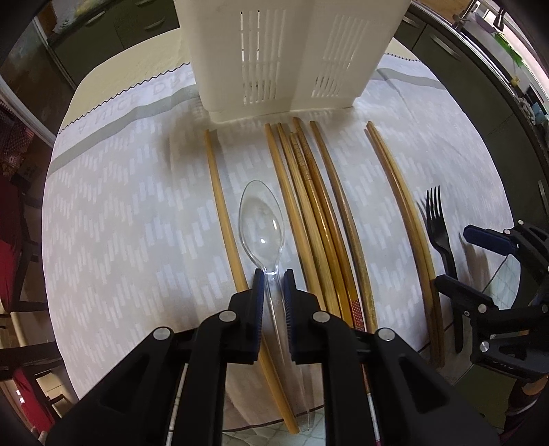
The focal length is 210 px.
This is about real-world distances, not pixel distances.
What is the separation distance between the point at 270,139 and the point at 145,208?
0.336 feet

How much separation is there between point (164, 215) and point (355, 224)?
130 mm

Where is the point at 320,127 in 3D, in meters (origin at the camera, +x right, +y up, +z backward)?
(0.038, 0.076, -0.151)

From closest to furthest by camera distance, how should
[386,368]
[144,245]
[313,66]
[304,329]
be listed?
[386,368] → [304,329] → [313,66] → [144,245]

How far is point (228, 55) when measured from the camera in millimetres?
81

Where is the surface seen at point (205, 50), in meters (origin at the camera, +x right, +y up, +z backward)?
(-0.033, 0.086, -0.073)

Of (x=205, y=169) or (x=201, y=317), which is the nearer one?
(x=201, y=317)

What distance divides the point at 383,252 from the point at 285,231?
0.231 feet

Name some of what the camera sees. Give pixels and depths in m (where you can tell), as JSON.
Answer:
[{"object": "white slotted utensil holder", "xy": [285, 55], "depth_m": 0.089}, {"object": "clear plastic spoon", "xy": [263, 220]}, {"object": "fork", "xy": [441, 237], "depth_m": 0.134}]

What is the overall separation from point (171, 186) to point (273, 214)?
74mm

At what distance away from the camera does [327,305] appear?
12.0 centimetres

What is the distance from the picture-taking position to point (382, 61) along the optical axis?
0.629 feet

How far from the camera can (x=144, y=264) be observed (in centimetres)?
12.1

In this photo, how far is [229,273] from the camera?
0.124 metres

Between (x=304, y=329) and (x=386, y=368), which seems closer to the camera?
(x=386, y=368)

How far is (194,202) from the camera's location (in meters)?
0.132

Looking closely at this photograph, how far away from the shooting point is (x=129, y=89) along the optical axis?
0.520 feet

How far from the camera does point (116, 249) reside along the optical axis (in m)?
0.122
